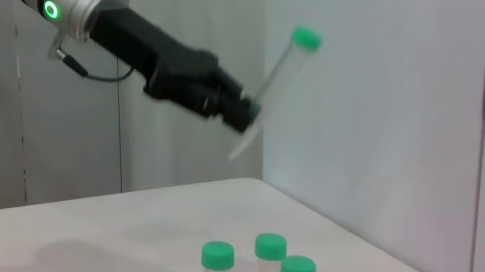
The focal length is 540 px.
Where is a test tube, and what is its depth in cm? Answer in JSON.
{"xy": [217, 260], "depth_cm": 35.4}
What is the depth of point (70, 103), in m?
1.951
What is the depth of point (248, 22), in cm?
106.3
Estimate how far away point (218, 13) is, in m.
1.172
